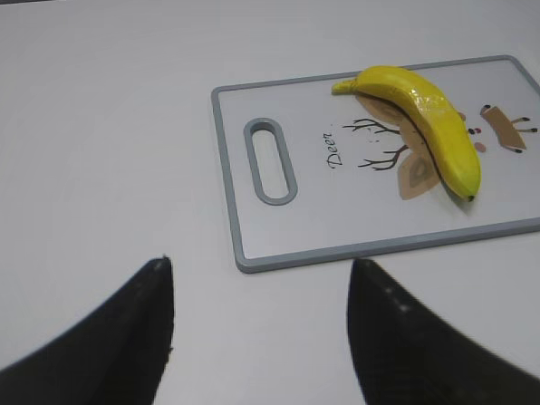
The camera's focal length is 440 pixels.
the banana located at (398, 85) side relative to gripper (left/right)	right
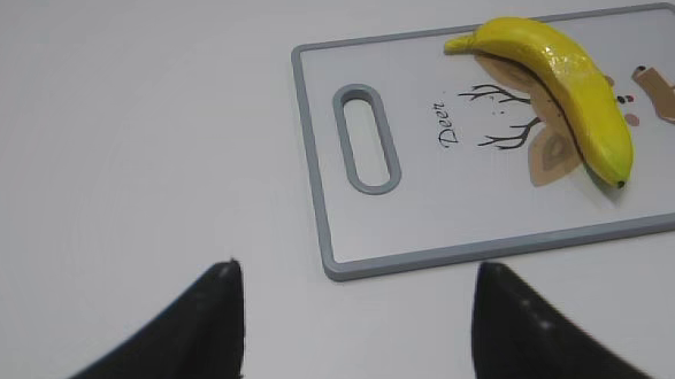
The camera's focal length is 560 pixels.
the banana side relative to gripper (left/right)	right
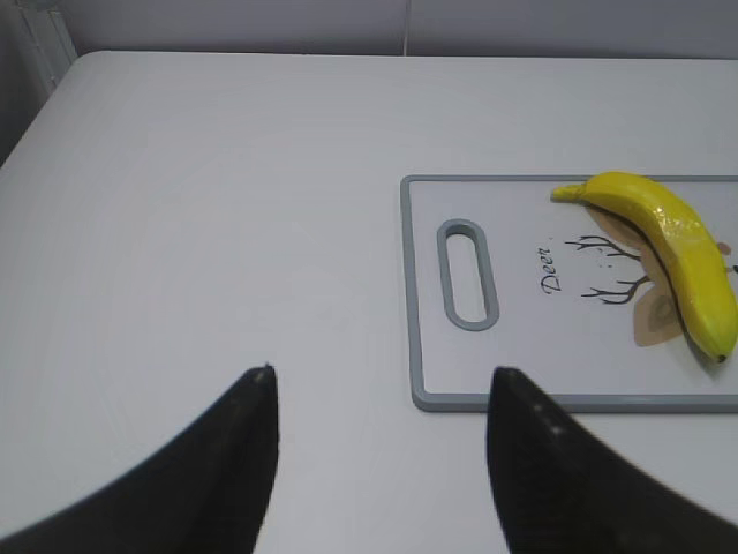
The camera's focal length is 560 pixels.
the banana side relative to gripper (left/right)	right
